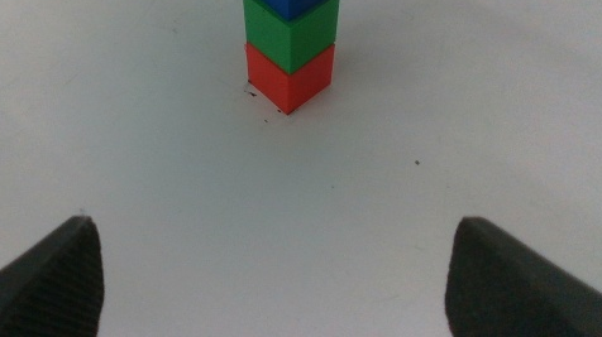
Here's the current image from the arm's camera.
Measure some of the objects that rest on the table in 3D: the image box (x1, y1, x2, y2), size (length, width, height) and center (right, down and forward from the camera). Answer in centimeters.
- red cube: [245, 43, 335, 114]; [6.7, 4.1, 4.0]; [-0.9, -6.7, 45.5] cm

